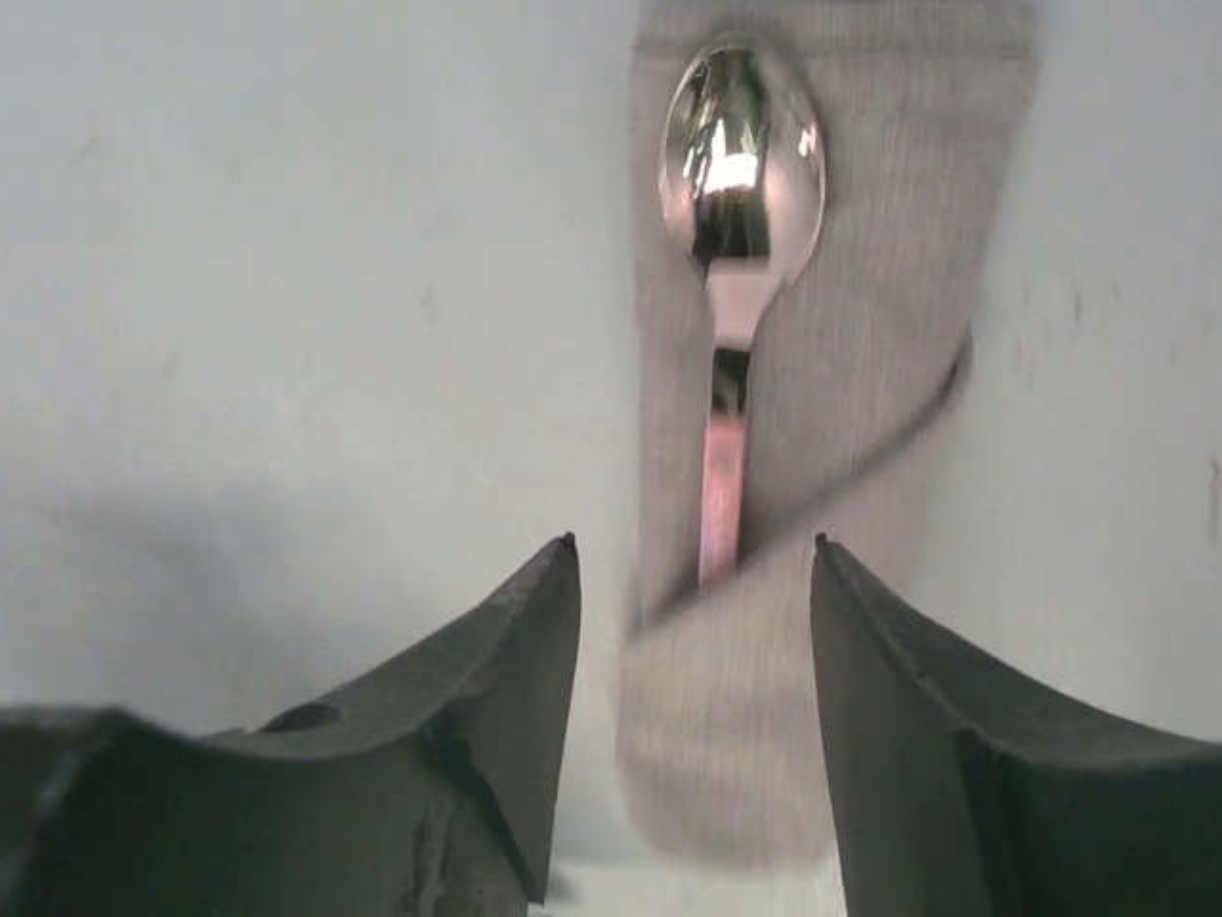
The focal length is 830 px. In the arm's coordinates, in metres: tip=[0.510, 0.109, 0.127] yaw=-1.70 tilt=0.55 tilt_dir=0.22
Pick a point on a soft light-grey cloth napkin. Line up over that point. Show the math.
Soft light-grey cloth napkin: pixel (919, 67)
Where the gripper would land: (767, 388)
Offset right in the image ≈ 0.035 m
Offset up in the image ≈ 0.085 m
Image right, in the arm's axes = (cos(yaw), sin(yaw)) = (cos(-1.70), sin(-1.70)) = (-0.129, -0.992)
Image up, in the arm's axes = (-sin(yaw), cos(yaw)) = (0.992, -0.129)
Move = offset right * image right + offset up * image up = 0.035 * (-0.129, -0.992) + 0.085 * (0.992, -0.129) = (0.080, -0.046) m
Target = tip + move = (0.510, 0.109) + (0.080, -0.046) = (0.590, 0.063) m
Distance to move = sqrt(0.080^2 + (-0.046)^2) = 0.092 m
Already lined up (within 0.02 m)? 0.092 >= 0.02, so no
